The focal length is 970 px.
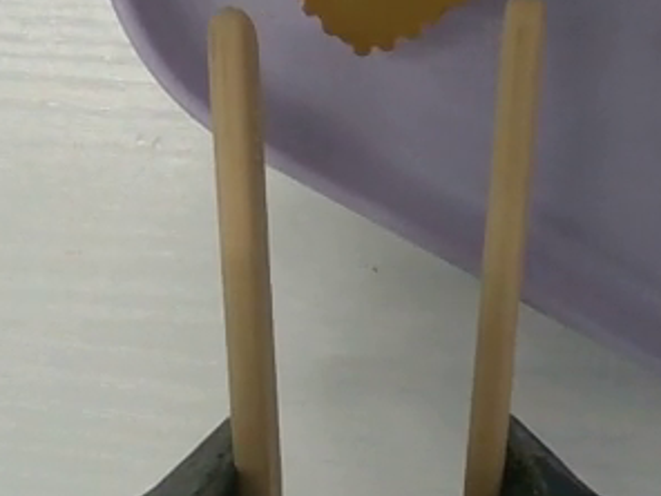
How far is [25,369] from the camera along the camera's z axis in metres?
0.18

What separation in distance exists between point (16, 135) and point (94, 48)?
21 millimetres

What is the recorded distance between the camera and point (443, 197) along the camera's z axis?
0.518ft

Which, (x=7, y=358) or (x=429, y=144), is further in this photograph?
(x=7, y=358)

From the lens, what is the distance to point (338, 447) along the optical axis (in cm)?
18.4

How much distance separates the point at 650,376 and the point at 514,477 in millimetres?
65

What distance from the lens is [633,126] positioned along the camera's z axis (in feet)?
0.49

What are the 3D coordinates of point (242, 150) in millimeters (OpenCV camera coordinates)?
(-10, -11, 113)

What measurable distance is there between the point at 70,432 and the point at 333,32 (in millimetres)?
100

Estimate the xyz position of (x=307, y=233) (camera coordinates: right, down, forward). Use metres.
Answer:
(-0.004, -0.002, 0.164)

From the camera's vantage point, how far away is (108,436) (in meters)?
0.19

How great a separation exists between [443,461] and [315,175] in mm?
67

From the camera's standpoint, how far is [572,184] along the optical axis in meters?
0.15

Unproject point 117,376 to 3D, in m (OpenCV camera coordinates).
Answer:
(-0.039, 0.024, 0.181)

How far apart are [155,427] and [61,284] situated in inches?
1.32

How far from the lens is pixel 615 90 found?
14.8 centimetres

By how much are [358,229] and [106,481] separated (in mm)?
76

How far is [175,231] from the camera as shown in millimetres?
167

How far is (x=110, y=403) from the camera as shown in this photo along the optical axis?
184 mm
